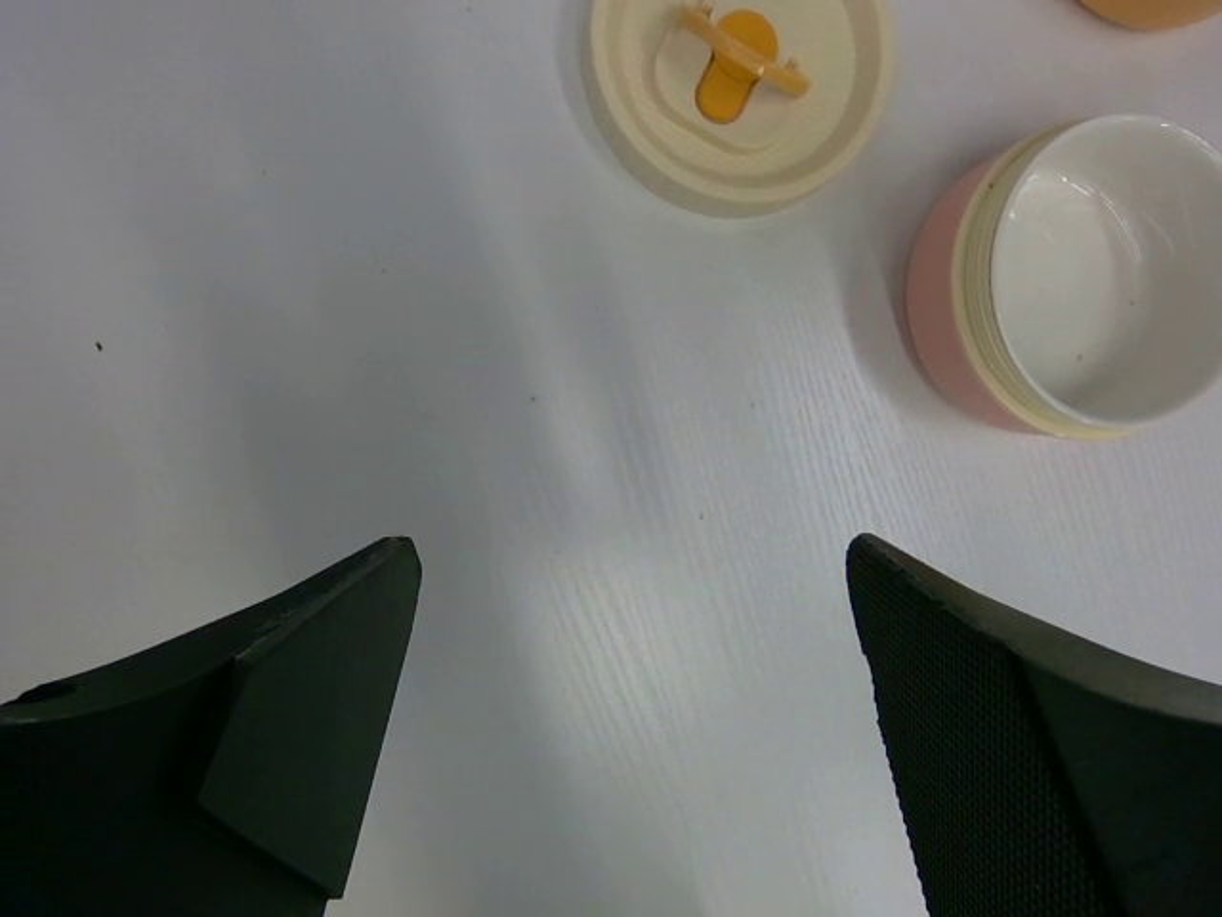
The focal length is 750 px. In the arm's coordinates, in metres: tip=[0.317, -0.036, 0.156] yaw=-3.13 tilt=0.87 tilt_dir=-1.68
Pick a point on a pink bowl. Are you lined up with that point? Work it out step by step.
Pink bowl: at (940, 344)
Spot straight below the gripper: (577, 506)
Offset right in the picture ≈ 0.135 m
Offset up in the picture ≈ 0.061 m
Picture right, in the arm's axes = (cos(yaw), sin(yaw)) = (cos(-3.13), sin(-3.13)) = (-1.000, -0.012)
Picture up, in the arm's axes = (-sin(yaw), cos(yaw)) = (0.012, -1.000)
Move = offset right × picture right + offset up × picture up = 0.135 × (-1.000, -0.012) + 0.061 × (0.012, -1.000) = (-0.134, -0.063) m
New position = tip + move = (0.317, -0.036) + (-0.134, -0.063) = (0.183, -0.099) m
Distance to move = √((-0.134)² + (-0.063)²) = 0.148 m
Lined up (within 0.02 m)? 0.148 ≥ 0.02, so no
